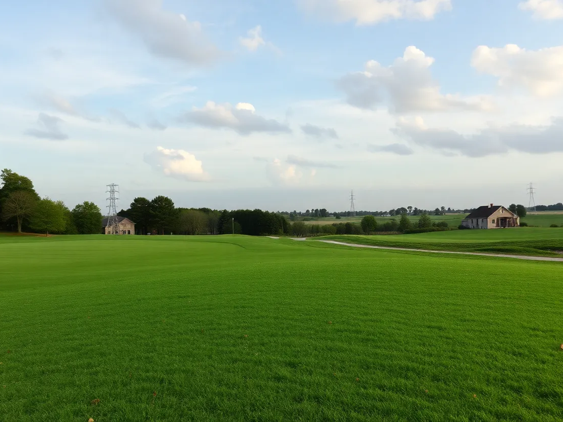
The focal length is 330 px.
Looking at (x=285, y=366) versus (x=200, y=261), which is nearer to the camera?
(x=285, y=366)

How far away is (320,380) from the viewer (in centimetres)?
437

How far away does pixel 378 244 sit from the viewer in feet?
121

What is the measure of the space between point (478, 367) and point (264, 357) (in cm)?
298

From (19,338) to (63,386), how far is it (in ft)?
10.8

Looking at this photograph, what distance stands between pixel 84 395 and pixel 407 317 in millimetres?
5733

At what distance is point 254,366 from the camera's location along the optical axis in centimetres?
487

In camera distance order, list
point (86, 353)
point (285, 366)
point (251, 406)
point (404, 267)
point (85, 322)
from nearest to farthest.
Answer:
point (251, 406) → point (285, 366) → point (86, 353) → point (85, 322) → point (404, 267)

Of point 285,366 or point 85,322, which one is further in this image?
point 85,322

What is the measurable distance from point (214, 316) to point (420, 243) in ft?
102

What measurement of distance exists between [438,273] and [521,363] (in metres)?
7.84

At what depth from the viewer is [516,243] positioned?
98.0 feet

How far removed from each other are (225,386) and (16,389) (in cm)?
302

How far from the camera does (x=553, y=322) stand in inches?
247

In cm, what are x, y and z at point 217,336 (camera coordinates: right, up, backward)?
(-120, -235, -625)

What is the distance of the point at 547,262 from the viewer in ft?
66.9

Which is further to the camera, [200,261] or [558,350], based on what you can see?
[200,261]

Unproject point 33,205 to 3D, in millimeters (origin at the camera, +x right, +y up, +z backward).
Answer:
(-46844, 958, -62755)

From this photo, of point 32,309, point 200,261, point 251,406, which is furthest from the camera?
point 200,261

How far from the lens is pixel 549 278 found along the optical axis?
10894 millimetres

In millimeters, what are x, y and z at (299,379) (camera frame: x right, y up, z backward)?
(241, -2239, -4426)

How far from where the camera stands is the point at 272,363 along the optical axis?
4900 mm

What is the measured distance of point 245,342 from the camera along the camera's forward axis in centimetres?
585
